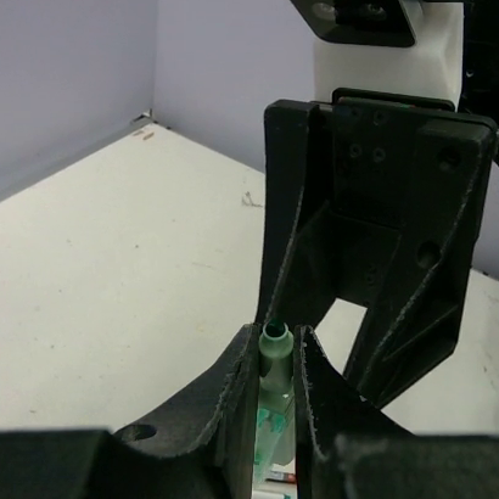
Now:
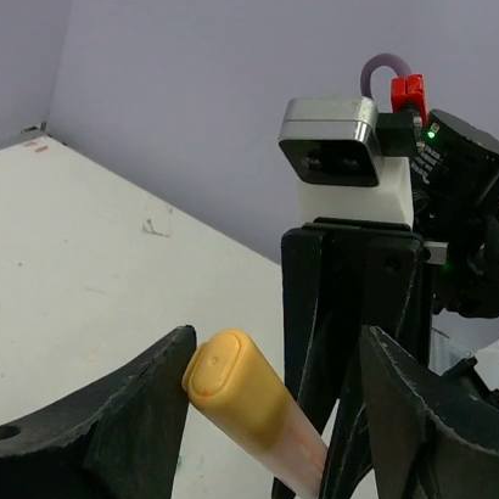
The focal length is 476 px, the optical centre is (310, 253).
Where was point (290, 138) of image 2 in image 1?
moved
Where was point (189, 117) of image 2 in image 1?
[276, 86]
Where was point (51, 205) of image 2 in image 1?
[160, 188]
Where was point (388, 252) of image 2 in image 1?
moved
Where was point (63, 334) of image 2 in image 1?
[176, 307]
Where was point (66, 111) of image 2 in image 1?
[167, 96]
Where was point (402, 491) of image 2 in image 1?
on the gripper
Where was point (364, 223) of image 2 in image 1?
moved
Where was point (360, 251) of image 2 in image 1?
moved
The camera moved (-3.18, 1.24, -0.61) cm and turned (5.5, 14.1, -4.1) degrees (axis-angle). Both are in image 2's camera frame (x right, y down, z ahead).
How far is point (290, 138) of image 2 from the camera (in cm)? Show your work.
Same point in image 1: it moved, so can't triangulate
Depth ≈ 20.3 cm
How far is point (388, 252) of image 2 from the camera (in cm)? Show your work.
Same point in image 1: it moved, so can't triangulate
Depth ≈ 20.7 cm
